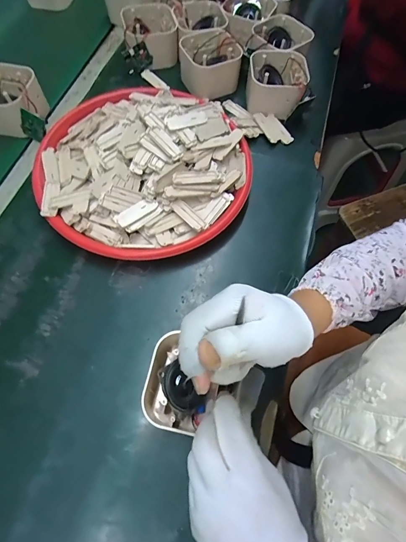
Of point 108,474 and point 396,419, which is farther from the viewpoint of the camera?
point 108,474

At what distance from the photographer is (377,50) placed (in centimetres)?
73.2

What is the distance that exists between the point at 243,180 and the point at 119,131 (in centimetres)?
18.4

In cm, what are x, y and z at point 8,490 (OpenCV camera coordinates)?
(-19.0, 21.3, 30.6)

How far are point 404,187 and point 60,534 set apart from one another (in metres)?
0.887

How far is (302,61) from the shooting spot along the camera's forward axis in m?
0.494

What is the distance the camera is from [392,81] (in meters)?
0.781

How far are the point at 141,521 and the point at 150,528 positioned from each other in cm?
1.0

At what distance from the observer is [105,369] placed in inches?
13.89

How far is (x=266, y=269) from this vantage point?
0.416 meters

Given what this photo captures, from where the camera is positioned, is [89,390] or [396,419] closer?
[396,419]

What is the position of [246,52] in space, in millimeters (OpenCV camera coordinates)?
(74, -370, 533)

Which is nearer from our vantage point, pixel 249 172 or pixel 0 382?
pixel 0 382

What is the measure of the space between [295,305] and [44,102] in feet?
1.670

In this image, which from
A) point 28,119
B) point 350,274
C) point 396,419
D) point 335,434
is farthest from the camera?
point 28,119

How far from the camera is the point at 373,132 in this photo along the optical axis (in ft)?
2.844

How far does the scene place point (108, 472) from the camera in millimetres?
314

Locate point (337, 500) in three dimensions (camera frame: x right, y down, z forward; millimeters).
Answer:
(96, 164, 225)

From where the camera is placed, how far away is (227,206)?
42.4 cm

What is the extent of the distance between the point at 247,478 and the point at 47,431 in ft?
0.715

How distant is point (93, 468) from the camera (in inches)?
12.36

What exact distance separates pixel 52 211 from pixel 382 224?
68.2 cm

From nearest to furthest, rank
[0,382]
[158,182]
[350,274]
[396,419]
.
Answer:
[396,419]
[350,274]
[0,382]
[158,182]
